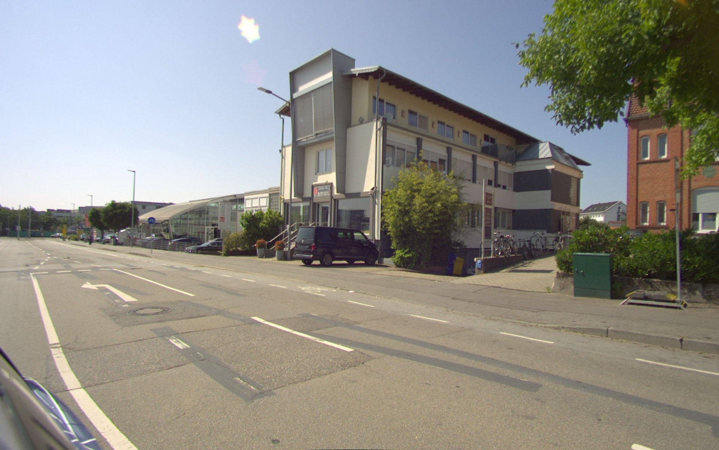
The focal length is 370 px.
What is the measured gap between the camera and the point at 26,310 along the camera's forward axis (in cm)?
805

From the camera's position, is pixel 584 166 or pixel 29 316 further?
pixel 584 166

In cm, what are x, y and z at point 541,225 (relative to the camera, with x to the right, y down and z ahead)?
(1594, 11, 3172)

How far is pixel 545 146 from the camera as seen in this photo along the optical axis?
35022mm

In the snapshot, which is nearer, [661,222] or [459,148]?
[661,222]

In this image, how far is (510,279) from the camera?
13.8 meters

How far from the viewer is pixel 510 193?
3332cm

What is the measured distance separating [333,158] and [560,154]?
24165 millimetres

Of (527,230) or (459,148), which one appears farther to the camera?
(527,230)

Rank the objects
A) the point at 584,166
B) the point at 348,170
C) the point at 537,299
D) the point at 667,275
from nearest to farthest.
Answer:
1. the point at 667,275
2. the point at 537,299
3. the point at 348,170
4. the point at 584,166

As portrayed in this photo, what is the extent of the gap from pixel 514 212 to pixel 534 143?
8242 millimetres

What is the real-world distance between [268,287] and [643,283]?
35.4ft

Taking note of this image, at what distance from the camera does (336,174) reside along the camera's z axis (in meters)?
24.9

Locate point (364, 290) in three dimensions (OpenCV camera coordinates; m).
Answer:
(0.37, 2.16, 12.54)

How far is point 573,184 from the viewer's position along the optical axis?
1377 inches

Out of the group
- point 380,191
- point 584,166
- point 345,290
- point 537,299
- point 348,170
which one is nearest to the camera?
point 537,299

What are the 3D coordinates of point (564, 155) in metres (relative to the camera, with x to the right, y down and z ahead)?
(20.81, -6.56, 36.95)

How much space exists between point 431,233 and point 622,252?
9.96m

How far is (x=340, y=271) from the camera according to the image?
1899cm

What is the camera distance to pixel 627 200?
25548mm

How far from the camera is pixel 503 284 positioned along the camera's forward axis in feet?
41.4

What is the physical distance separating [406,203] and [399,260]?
301cm

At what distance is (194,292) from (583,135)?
11370mm
